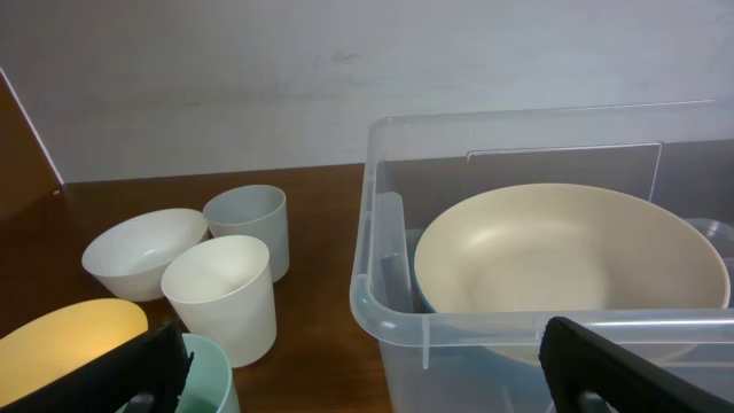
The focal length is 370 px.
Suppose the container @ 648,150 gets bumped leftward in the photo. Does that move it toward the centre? yes
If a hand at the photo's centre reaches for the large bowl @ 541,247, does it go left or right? right
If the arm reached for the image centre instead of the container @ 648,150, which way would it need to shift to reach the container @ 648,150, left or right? right
